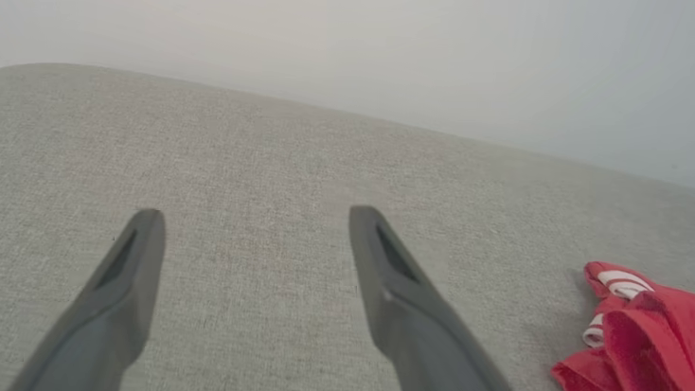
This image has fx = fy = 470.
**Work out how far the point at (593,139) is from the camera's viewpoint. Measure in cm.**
69.4 centimeters

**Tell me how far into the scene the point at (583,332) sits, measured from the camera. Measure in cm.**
28.1 centimeters

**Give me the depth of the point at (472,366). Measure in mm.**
70 millimeters

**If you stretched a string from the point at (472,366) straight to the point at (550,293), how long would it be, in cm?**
25.0 centimeters

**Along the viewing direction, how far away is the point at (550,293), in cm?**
29.8 centimeters

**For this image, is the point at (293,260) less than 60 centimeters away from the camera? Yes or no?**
yes

